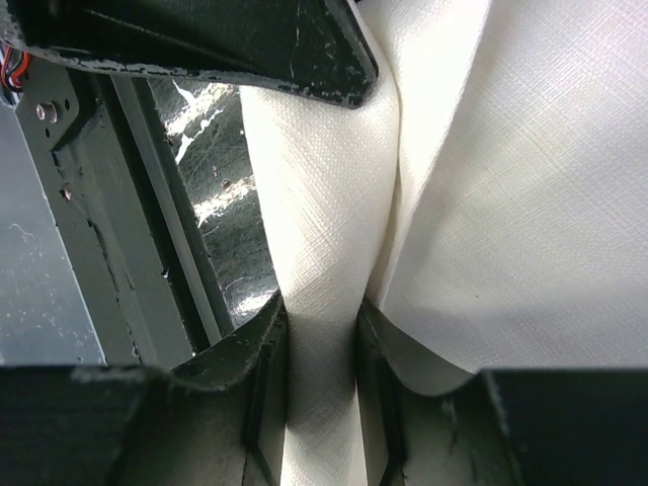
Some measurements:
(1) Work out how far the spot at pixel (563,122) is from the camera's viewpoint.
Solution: about 10.1 cm
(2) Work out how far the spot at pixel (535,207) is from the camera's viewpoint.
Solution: about 10.9 cm
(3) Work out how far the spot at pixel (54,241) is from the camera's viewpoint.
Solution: about 31.2 cm
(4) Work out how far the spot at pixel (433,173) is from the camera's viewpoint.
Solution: about 12.1 cm
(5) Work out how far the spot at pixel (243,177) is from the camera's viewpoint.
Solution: about 17.6 cm
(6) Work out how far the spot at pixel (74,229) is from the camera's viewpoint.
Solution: about 28.2 cm
